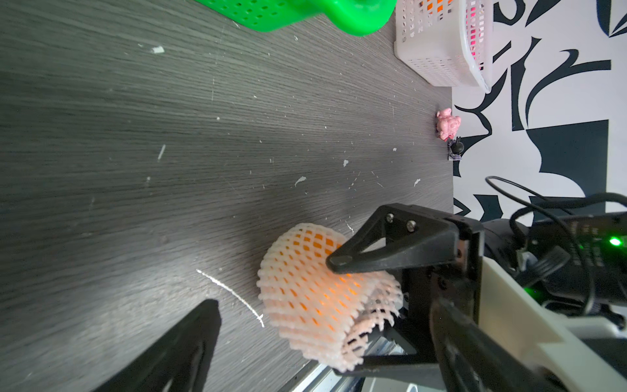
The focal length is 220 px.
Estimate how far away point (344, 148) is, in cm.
26.3
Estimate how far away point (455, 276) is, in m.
0.14
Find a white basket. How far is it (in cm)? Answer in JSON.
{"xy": [442, 29], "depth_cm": 28.4}
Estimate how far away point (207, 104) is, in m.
0.15
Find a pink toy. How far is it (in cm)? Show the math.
Location: (449, 121)
Endpoints: (448, 108), (449, 137)
Apparent size = √((449 − 448)² + (137 − 108)²) = 29 px
True size ≈ 6.3 cm
Distance = focal length × true size ÷ apparent size = 220 × 6.3 ÷ 29 = 47.8 cm
